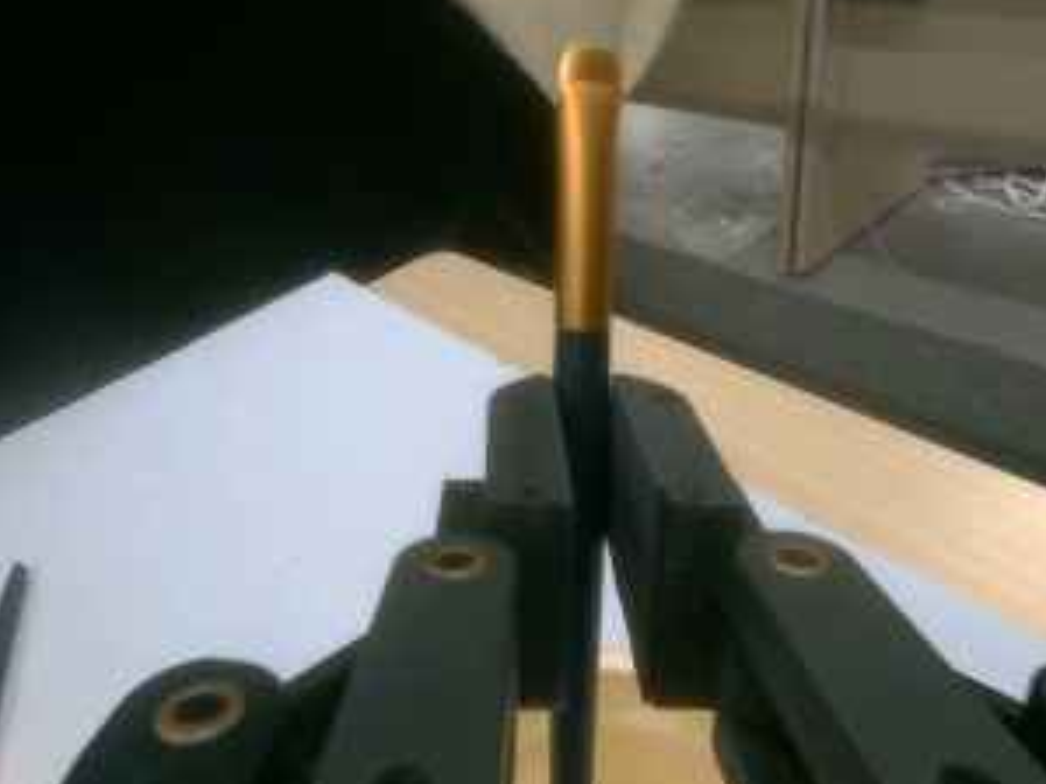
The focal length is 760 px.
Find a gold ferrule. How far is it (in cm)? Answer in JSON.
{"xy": [589, 89], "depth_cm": 8.5}
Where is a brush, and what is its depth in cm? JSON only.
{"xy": [575, 22], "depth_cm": 8.7}
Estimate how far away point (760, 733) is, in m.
0.07
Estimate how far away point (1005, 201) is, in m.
1.86
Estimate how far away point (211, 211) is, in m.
0.99
